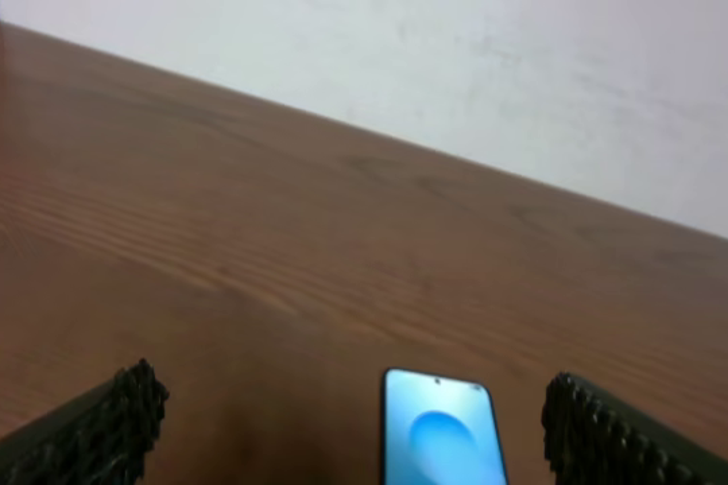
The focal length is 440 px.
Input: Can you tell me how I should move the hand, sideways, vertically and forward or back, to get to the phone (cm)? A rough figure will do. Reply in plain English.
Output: 5 centimeters right, 15 centimeters down and 11 centimeters forward to reach the phone.
